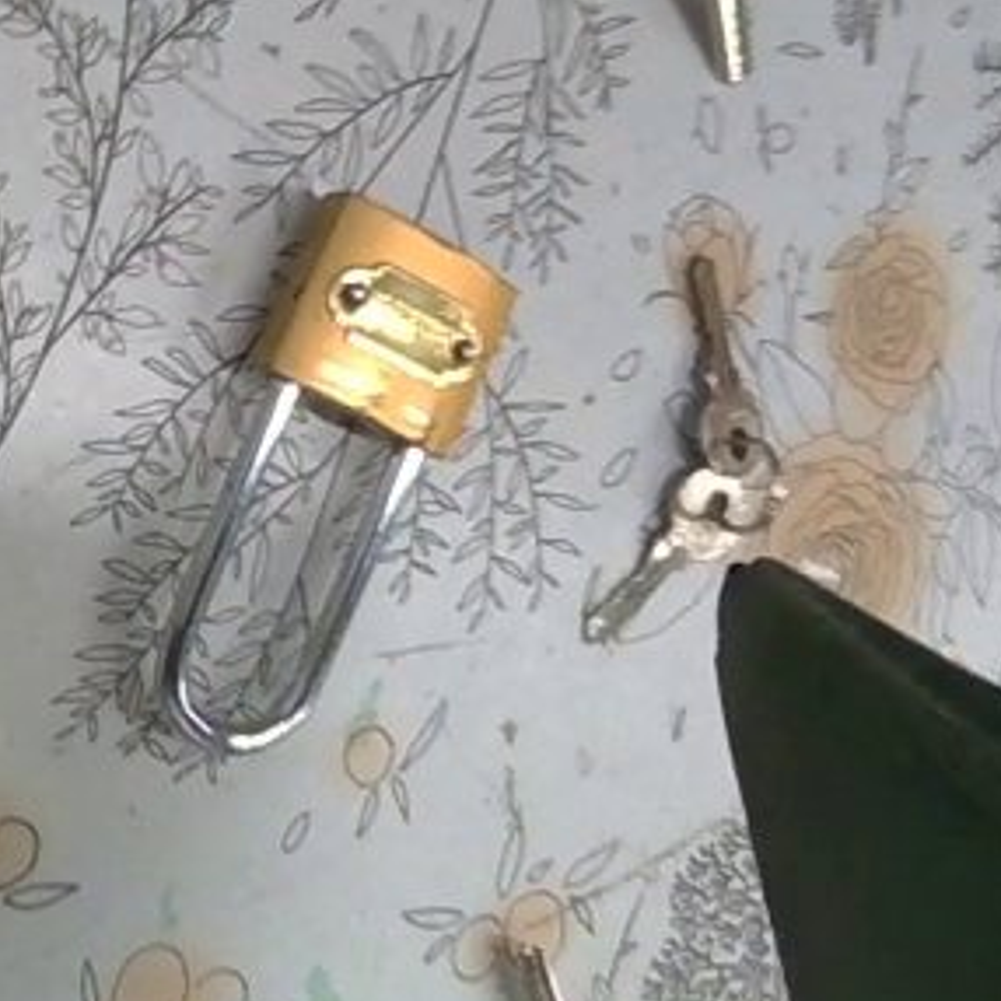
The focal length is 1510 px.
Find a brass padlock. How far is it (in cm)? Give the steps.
Pixel: (390, 323)
Opposite edges: (203, 745), (427, 231)
Size in pixels = √((427 − 203)² + (745 − 231)²) = 561 px
True size ≈ 7.4 cm
Depth = focal length × true size ÷ size in pixels = 1510 × 7.4 ÷ 561 = 19.9 cm
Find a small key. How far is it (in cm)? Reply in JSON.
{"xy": [719, 502], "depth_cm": 23.6}
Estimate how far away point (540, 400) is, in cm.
22.2
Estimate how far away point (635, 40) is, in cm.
22.4
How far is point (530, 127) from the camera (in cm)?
21.8
